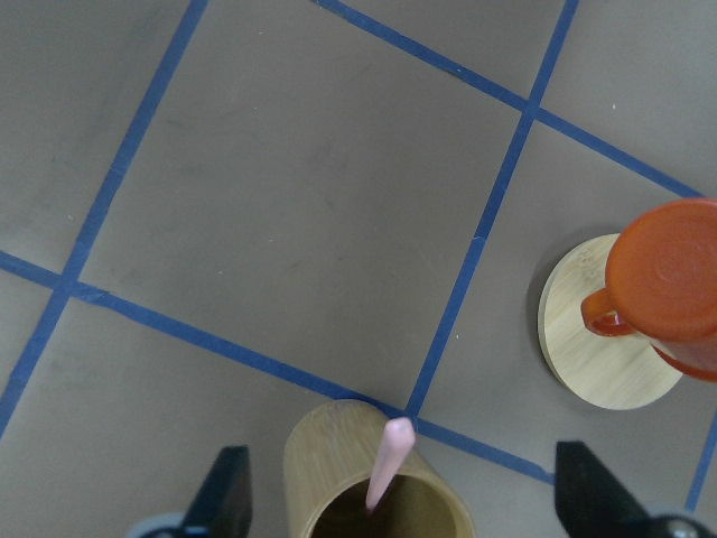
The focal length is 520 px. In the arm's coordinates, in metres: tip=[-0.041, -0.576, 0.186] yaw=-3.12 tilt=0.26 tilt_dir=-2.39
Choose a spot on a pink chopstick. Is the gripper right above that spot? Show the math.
Pink chopstick: pixel (383, 463)
Going straight down, the gripper lands at: (398, 458)
Error right in the image ~ -0.002 m
Error up in the image ~ -0.003 m
Image right, in the arm's axes = (cos(yaw), sin(yaw)) = (cos(-3.12), sin(-3.12)) = (-1.000, -0.022)
Image up, in the arm's axes = (-sin(yaw), cos(yaw)) = (0.022, -1.000)
Move = error right * image right + error up * image up = -0.002 * (-1.000, -0.022) + (-0.003) * (0.022, -1.000) = (0.002, 0.003) m
Goal = tip + move = (-0.041, -0.576) + (0.002, 0.003) = (-0.039, -0.573) m
Distance to move = sqrt(0.002**2 + 0.003**2) = 0.004 m
Lined up (within 0.02 m)? 0.004 < 0.02, so yes
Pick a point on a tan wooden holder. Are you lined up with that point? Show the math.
Tan wooden holder: pixel (319, 460)
Going straight down, the gripper lands at: (398, 458)
Error right in the image ~ -0.013 m
Error up in the image ~ -0.029 m
Image right, in the arm's axes = (cos(yaw), sin(yaw)) = (cos(-3.12), sin(-3.12)) = (-1.000, -0.022)
Image up, in the arm's axes = (-sin(yaw), cos(yaw)) = (0.022, -1.000)
Move = error right * image right + error up * image up = -0.013 * (-1.000, -0.022) + (-0.029) * (0.022, -1.000) = (0.012, 0.029) m
Goal = tip + move = (-0.041, -0.576) + (0.012, 0.029) = (-0.029, -0.547) m
Distance to move = sqrt(0.012**2 + 0.029**2) = 0.031 m
Lined up (within 0.02 m)? 0.031 >= 0.02, so no
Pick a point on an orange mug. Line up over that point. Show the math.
Orange mug: pixel (671, 269)
Going straight down, the gripper lands at: (398, 458)
Error right in the image ~ 0.136 m
Error up in the image ~ 0.062 m
Image right, in the arm's axes = (cos(yaw), sin(yaw)) = (cos(-3.12), sin(-3.12)) = (-1.000, -0.022)
Image up, in the arm's axes = (-sin(yaw), cos(yaw)) = (0.022, -1.000)
Move = error right * image right + error up * image up = 0.136 * (-1.000, -0.022) + 0.062 * (0.022, -1.000) = (-0.135, -0.065) m
Goal = tip + move = (-0.041, -0.576) + (-0.135, -0.065) = (-0.176, -0.641) m
Distance to move = sqrt((-0.135)**2 + (-0.065)**2) = 0.150 m
Already lined up (within 0.02 m)? 0.150 >= 0.02, so no
